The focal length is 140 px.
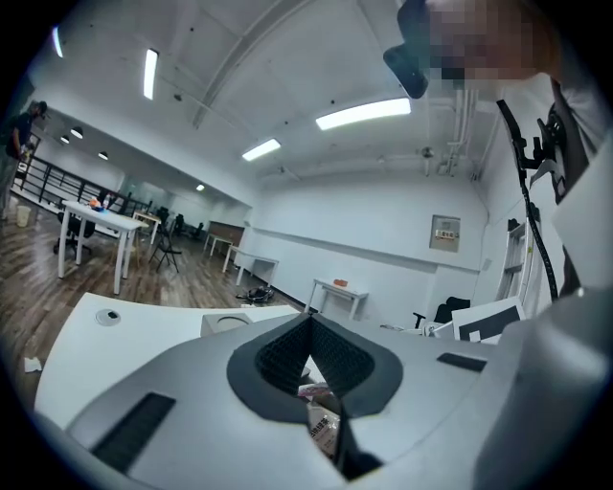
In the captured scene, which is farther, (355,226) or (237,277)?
(237,277)

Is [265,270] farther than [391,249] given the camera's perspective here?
Yes

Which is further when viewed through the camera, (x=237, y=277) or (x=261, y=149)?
(x=237, y=277)

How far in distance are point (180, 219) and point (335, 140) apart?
6355mm

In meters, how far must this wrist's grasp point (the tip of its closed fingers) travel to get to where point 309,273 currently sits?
2.98

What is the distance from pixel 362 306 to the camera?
2.28 m

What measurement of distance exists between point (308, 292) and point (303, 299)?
0.683ft

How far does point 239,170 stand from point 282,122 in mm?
2307

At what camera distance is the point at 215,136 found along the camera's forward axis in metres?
3.03

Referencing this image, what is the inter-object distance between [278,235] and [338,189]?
195.6 cm

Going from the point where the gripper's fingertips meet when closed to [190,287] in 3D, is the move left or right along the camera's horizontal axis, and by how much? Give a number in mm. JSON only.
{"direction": "left", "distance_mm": 1873}

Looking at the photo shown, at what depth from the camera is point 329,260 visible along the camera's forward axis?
2849 millimetres

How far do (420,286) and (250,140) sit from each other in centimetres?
470.1

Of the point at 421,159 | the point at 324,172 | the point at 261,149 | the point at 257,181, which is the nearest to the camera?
the point at 421,159

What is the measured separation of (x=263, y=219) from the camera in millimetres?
4334

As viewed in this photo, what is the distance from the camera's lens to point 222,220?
5632 mm

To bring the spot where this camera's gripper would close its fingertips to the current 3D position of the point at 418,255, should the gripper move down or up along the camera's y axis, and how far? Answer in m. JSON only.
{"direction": "down", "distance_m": 0.127}

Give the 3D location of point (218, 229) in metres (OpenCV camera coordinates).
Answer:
(-3.972, -0.629, 5.799)

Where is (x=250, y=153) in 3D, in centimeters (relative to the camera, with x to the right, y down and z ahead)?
(-126.3, -195.3, 272.6)

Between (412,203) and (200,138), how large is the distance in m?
5.23

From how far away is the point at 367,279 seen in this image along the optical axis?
2.36 metres

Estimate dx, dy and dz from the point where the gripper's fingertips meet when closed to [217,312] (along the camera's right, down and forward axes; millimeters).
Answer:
(-313, 179, 304)

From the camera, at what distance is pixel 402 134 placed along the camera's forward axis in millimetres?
1788

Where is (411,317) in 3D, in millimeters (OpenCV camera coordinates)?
(1572, 1136, 1807)

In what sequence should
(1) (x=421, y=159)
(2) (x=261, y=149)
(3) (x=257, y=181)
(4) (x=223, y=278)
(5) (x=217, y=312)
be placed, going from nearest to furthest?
(5) (x=217, y=312), (1) (x=421, y=159), (2) (x=261, y=149), (4) (x=223, y=278), (3) (x=257, y=181)

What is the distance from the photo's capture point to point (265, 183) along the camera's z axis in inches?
188.59

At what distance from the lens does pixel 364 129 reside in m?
2.02
